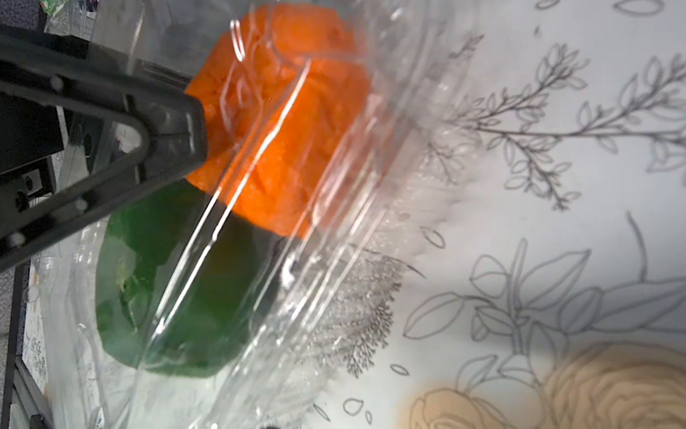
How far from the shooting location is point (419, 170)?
5.18 inches

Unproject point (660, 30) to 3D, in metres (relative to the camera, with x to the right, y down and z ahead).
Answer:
(0.060, -0.034, 0.099)

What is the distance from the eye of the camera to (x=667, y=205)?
9.6 cm

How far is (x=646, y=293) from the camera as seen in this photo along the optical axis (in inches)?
3.82

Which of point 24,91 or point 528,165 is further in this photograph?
point 528,165

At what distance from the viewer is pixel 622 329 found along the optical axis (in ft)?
0.324

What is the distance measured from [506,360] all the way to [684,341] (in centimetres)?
3.2

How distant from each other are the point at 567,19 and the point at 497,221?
0.149 ft

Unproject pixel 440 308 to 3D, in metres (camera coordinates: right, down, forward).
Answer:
(0.025, 0.024, 0.124)

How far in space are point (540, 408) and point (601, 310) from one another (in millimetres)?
24

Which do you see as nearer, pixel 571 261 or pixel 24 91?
pixel 24 91

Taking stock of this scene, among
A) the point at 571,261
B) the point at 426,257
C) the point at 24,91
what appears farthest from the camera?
the point at 426,257

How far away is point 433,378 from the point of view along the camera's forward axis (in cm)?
12.4

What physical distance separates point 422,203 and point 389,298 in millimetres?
28

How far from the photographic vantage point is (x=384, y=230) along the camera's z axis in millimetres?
138

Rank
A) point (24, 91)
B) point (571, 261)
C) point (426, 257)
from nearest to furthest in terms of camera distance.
point (24, 91)
point (571, 261)
point (426, 257)

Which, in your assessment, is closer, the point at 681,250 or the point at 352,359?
the point at 681,250

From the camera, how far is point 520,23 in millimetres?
117

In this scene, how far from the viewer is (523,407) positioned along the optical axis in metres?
0.109

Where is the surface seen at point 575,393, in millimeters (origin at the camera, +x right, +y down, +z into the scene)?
(47, 35, 103)

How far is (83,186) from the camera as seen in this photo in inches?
3.62

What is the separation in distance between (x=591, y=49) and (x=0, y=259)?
14.0 cm
